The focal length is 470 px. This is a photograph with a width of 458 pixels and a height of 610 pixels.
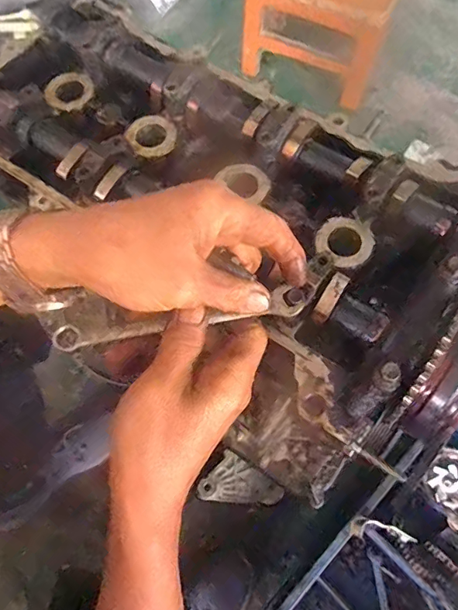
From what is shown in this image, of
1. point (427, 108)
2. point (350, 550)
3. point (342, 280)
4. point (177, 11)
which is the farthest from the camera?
point (177, 11)

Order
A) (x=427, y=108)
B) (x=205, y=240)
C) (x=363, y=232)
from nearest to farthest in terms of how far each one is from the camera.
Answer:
(x=205, y=240)
(x=363, y=232)
(x=427, y=108)

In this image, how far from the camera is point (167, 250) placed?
234 millimetres

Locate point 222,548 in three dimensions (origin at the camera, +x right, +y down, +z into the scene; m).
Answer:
(-0.010, 0.378, 0.721)

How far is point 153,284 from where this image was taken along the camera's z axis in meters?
0.235

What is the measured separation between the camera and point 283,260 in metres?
0.268

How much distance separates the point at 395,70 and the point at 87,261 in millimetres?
1178

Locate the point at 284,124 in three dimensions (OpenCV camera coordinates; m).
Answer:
(0.041, -0.131, 0.345)

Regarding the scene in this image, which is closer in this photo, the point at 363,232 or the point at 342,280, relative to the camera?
the point at 342,280

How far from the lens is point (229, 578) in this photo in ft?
2.299

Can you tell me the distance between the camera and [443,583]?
630 millimetres

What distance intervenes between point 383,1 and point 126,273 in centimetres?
107.5

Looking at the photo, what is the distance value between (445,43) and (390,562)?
1248 mm

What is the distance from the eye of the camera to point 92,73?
0.403 meters

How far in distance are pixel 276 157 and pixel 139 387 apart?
7.83 inches

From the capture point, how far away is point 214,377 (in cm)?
26.0

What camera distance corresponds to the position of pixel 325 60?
1.058m

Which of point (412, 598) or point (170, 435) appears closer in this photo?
point (170, 435)

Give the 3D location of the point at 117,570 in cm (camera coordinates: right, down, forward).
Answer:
(-5.8, 13.8, 24.5)

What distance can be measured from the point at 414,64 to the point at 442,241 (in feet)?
3.559

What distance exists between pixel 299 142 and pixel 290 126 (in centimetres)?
1.3

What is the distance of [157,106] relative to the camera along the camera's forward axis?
393 mm

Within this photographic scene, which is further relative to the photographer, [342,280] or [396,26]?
[396,26]
